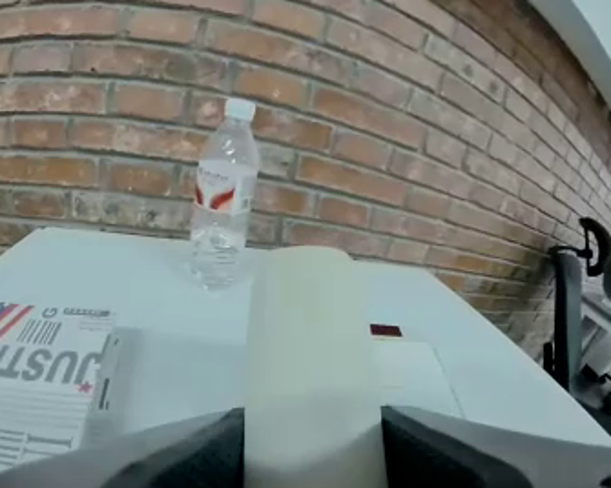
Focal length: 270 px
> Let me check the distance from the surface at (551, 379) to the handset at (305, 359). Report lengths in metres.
I'd say 0.480 metres.
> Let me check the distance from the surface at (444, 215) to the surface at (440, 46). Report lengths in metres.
I'd say 0.357 metres.
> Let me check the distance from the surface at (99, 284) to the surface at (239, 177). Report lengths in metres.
I'd say 0.218 metres.
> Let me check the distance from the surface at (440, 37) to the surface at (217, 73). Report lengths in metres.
I'd say 0.414 metres.
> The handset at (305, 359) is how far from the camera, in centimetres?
Estimated at 8.5 centimetres.
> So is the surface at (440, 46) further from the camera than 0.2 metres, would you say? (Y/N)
Y
